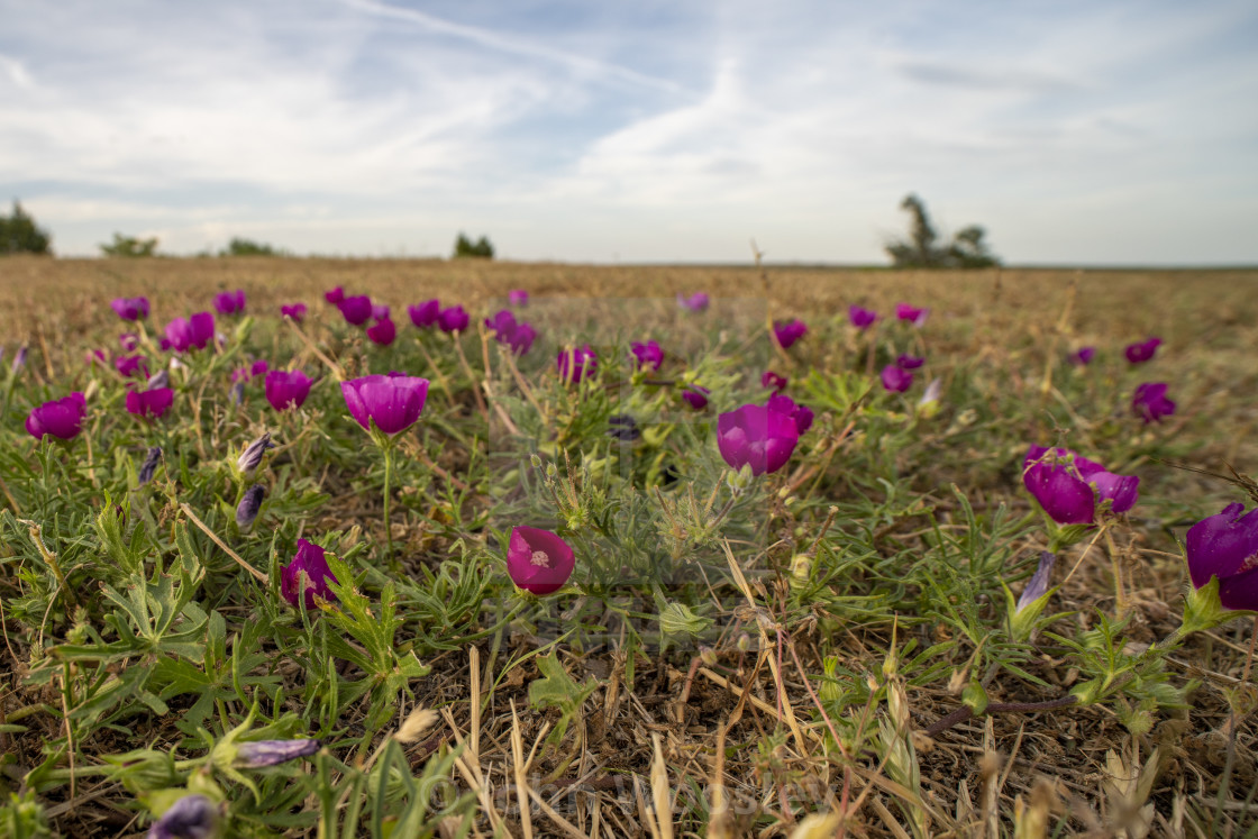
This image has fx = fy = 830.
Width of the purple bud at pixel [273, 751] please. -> 0.010 m
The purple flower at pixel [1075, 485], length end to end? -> 0.061 m
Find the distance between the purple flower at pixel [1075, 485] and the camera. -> 0.423 m
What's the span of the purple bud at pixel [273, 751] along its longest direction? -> 0.032 m
